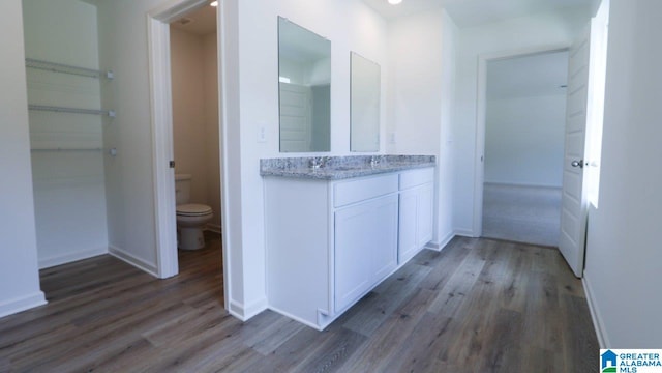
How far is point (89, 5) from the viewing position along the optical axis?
301 centimetres

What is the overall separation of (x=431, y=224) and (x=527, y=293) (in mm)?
1135

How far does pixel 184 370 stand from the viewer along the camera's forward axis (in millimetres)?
1542

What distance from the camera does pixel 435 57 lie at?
10.8 feet

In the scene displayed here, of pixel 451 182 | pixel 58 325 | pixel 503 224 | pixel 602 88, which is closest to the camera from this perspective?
pixel 58 325

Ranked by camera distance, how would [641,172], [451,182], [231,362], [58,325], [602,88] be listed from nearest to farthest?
[641,172] < [231,362] < [58,325] < [602,88] < [451,182]

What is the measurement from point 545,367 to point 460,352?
0.38 m

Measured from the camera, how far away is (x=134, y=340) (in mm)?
1786

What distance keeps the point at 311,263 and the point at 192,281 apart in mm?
1192

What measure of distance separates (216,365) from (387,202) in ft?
4.82

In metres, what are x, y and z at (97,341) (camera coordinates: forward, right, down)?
(1.78, -1.26, 0.83)

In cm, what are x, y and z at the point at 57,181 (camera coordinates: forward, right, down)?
(292, -242, -4)

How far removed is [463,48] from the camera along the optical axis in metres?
3.85

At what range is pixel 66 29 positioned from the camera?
2.89m

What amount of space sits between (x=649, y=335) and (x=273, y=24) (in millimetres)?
2350

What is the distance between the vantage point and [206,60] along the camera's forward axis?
3.97 metres

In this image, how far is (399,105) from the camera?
3.60m

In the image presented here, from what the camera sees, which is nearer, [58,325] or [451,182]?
[58,325]

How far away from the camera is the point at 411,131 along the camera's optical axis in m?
3.56

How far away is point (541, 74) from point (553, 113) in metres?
3.11

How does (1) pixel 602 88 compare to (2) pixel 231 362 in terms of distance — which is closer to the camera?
(2) pixel 231 362

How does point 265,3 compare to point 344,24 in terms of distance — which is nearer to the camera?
point 265,3

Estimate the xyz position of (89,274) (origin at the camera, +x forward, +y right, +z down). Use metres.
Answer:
(2.72, -1.99, 0.72)
